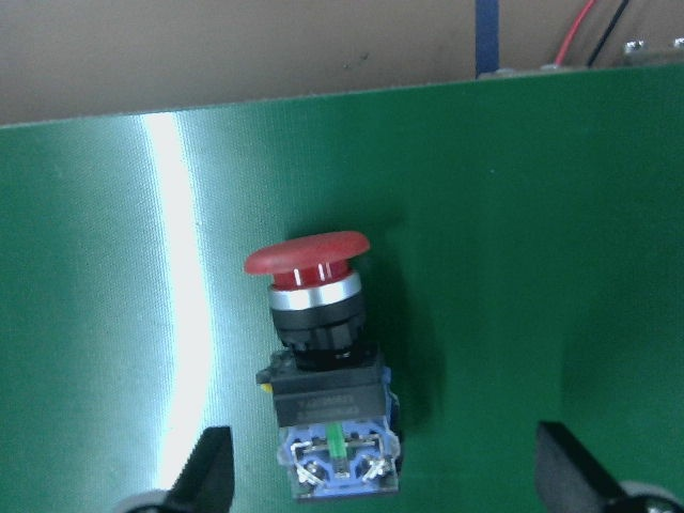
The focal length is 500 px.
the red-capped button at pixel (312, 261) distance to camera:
0.15 metres.
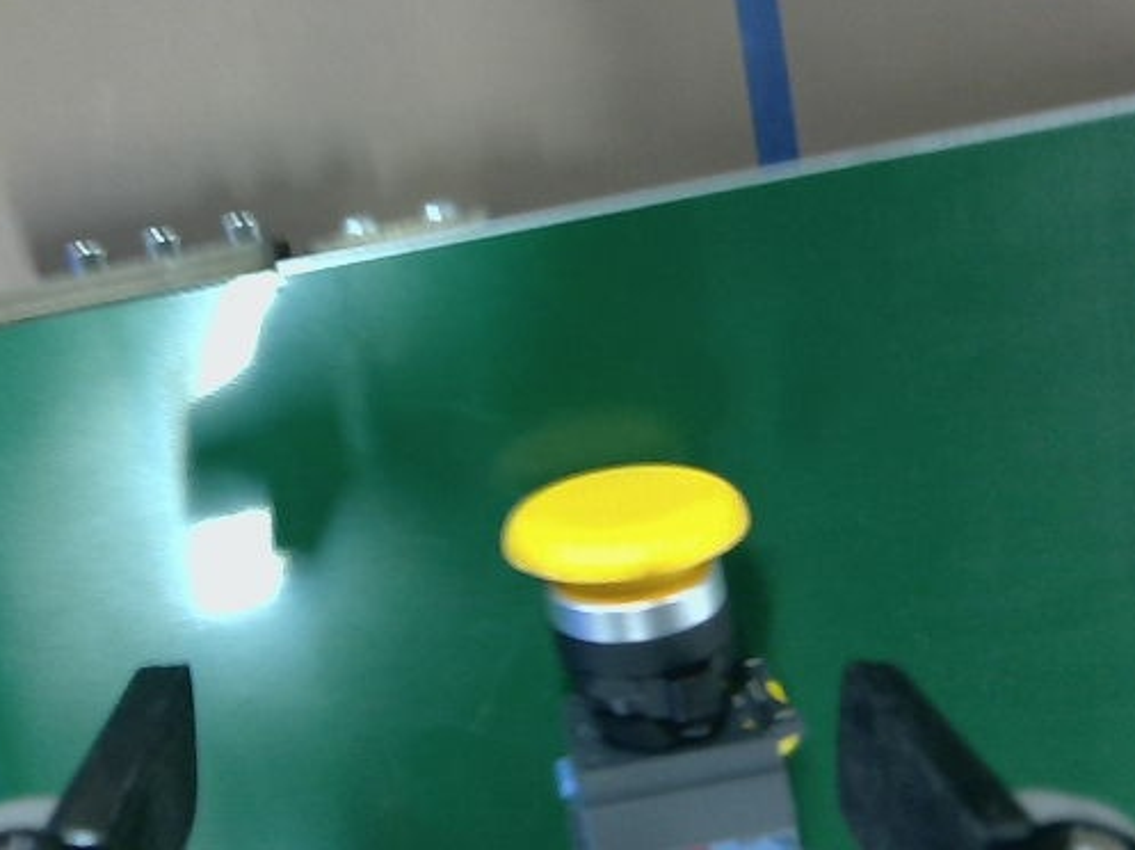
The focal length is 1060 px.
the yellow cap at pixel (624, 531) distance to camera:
0.18 metres.
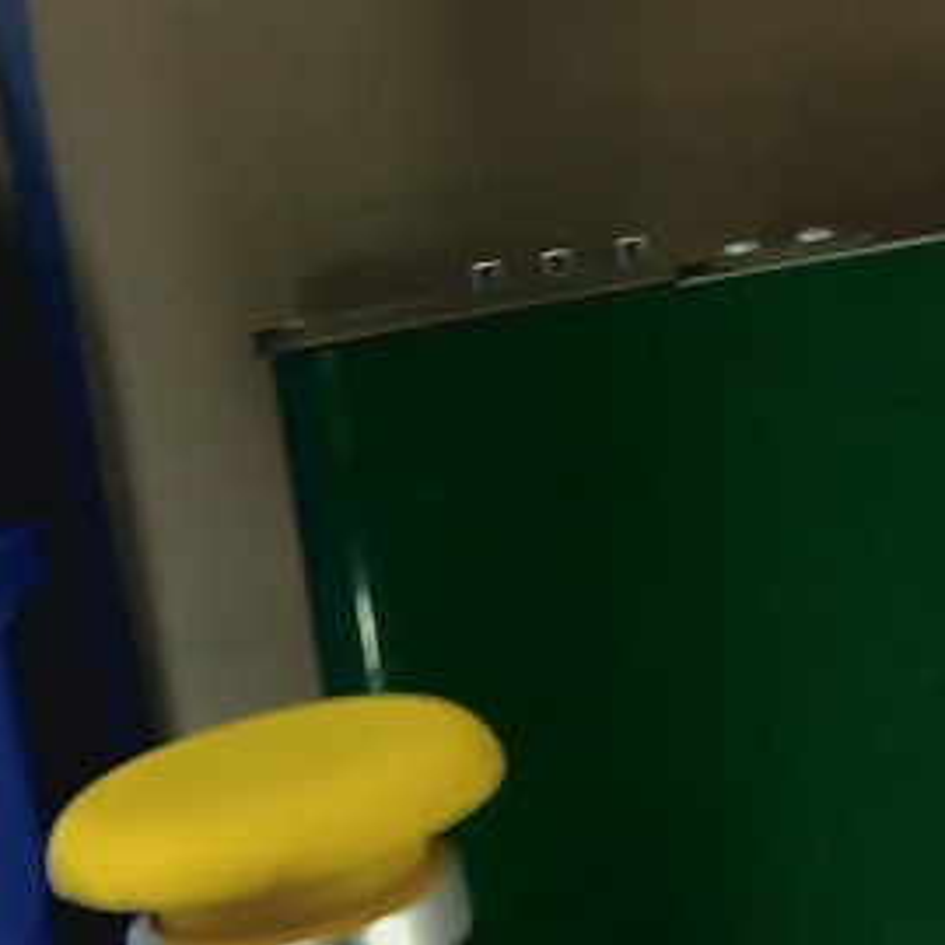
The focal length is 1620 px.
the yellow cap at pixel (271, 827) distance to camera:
0.14 metres.
